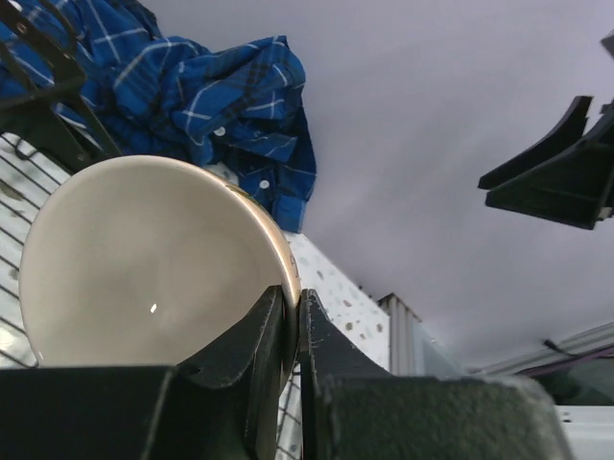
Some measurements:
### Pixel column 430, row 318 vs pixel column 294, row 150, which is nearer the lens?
Pixel column 294, row 150.

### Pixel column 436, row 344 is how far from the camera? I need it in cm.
Approximately 78.7 centimeters.

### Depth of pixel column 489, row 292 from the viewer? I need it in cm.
Approximately 71.6 centimeters.

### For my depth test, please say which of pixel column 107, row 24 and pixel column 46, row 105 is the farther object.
Pixel column 107, row 24.

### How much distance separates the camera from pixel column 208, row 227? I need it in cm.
Approximately 16.2 centimeters.

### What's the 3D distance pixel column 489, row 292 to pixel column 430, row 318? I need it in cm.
Approximately 13.1 centimeters.

